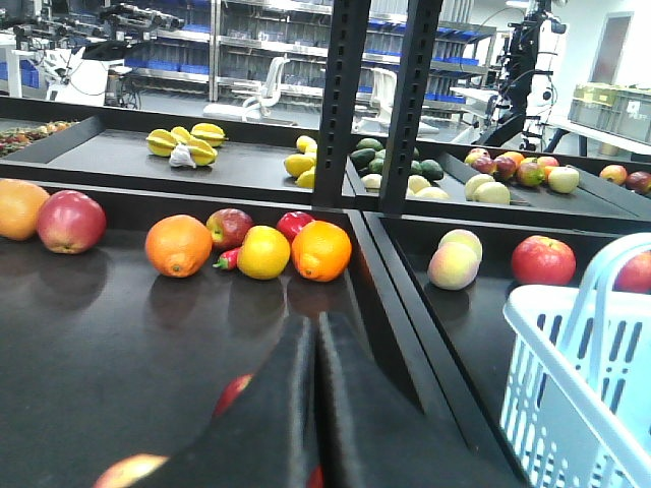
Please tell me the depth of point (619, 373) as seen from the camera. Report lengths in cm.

about 51.2cm

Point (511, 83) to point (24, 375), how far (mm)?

about 2542mm

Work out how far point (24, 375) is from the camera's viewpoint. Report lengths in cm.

about 50.8cm

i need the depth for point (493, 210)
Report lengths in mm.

about 1030mm

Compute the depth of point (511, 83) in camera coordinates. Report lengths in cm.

about 254.1cm

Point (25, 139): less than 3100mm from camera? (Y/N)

Y

